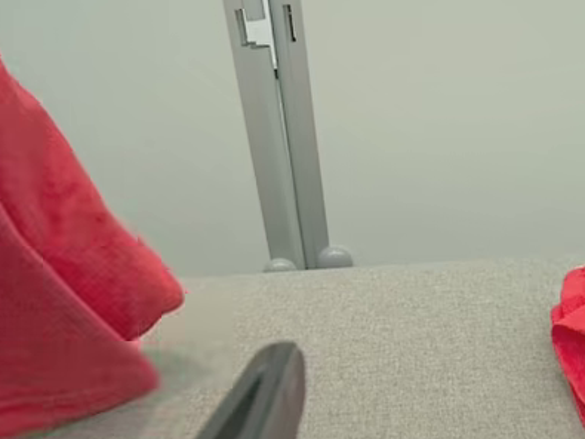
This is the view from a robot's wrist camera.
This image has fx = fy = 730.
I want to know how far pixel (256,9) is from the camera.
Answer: 72.8 cm
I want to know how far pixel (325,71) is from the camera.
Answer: 74.9 cm
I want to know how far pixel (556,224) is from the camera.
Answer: 77.2 cm
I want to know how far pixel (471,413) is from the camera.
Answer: 31.1 cm
